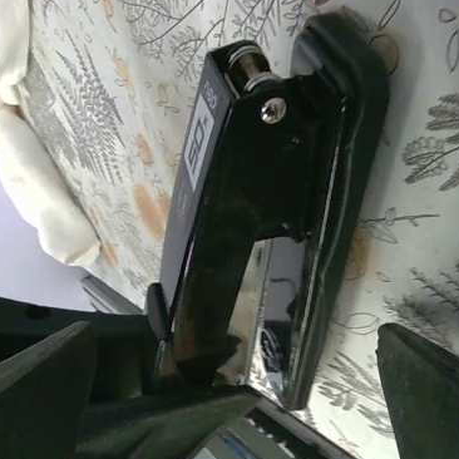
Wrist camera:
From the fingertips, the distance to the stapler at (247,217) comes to 4.1 centimeters.
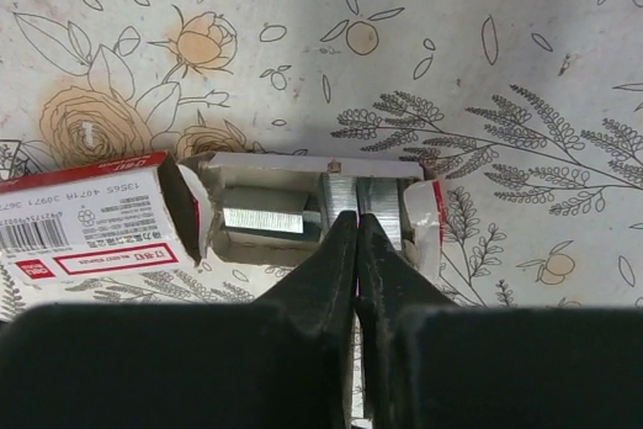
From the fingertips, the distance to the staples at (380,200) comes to 1.0 centimeters.
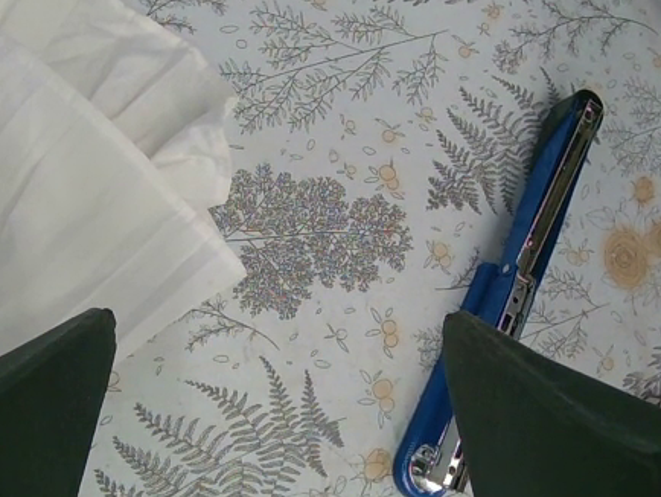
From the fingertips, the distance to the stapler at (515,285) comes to 25.3 centimeters.
